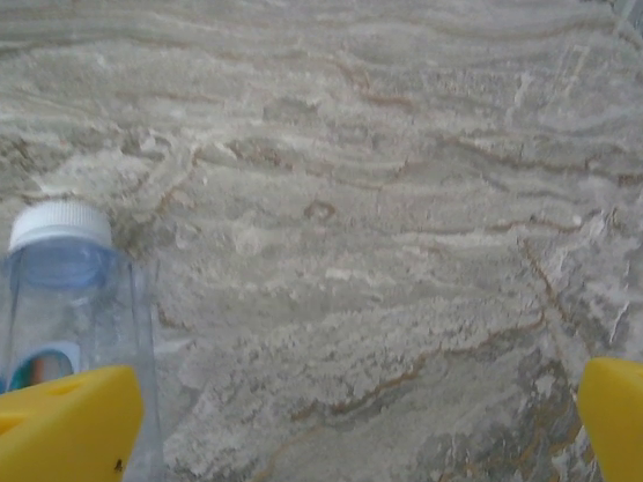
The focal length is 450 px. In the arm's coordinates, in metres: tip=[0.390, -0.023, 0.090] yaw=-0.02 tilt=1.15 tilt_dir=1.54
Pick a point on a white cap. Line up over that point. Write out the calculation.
White cap: at (51, 219)
Where the gripper would land: (356, 463)
Gap right in the picture ≈ -0.109 m
Gap up in the picture ≈ 0.069 m
Picture right, in the arm's axes = (cos(yaw), sin(yaw)) = (cos(-0.02), sin(-0.02)) = (1.000, -0.020)
Picture up, in the arm's axes = (-sin(yaw), cos(yaw)) = (0.020, 1.000)
Move = gap right × picture right + gap up × picture up = -0.109 × (1.000, -0.020) + 0.069 × (0.020, 1.000) = (-0.108, 0.071) m
Target = tip + move = (0.390, -0.023) + (-0.108, 0.071) = (0.282, 0.048) m
Distance to move = √((-0.108)² + 0.071²) = 0.129 m
Lined up to begin with (within 0.02 m)? 0.129 ≥ 0.02, so no
